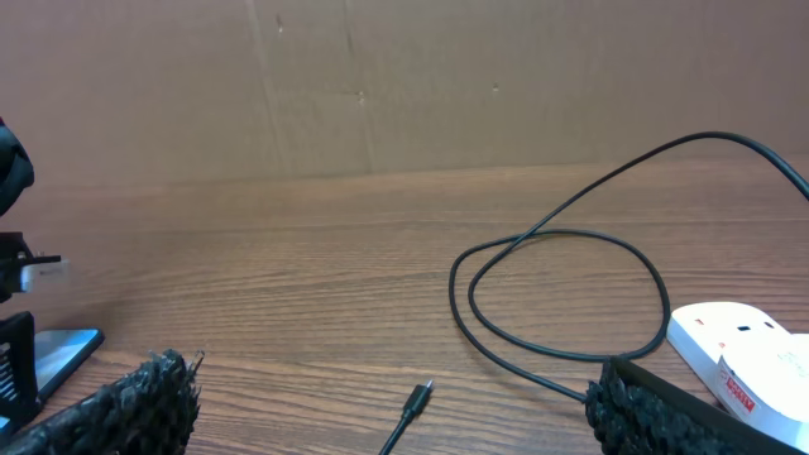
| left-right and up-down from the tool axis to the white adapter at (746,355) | 21 cm to the right; 10 cm down |
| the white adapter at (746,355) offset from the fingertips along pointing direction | 12 cm |
